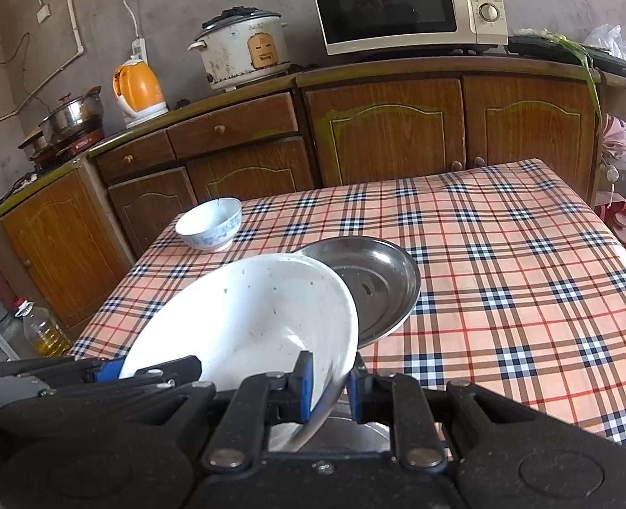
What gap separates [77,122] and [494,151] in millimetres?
1433

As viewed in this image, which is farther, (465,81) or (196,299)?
(465,81)

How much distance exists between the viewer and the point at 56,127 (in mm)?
987

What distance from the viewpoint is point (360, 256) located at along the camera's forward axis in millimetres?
476

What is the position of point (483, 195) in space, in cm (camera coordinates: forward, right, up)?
(58.3, 32.3, 11.8)

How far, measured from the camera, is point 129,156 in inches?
37.10

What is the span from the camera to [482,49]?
2.236ft

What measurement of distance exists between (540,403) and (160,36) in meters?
1.668

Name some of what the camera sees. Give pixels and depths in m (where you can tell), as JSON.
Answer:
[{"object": "large white plate", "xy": [251, 314], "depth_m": 0.208}, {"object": "small blue-patterned bowl", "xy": [208, 223]}, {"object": "steel plate", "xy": [378, 287], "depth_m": 0.429}, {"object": "checked table", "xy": [527, 287], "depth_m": 0.371}, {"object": "oil bottle", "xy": [45, 328], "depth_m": 0.995}]

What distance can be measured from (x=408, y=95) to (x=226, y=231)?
51.3 cm

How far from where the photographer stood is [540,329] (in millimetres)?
314

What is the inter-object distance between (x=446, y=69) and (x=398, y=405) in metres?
0.783

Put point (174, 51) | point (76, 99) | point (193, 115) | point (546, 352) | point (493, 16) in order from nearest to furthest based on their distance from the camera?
point (546, 352) → point (493, 16) → point (193, 115) → point (76, 99) → point (174, 51)

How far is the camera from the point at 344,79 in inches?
28.05

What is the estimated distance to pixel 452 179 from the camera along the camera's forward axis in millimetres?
666

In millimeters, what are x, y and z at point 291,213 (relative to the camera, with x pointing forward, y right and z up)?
(672, -43, 83)

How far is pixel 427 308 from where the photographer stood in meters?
0.389

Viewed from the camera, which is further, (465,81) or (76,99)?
(76,99)
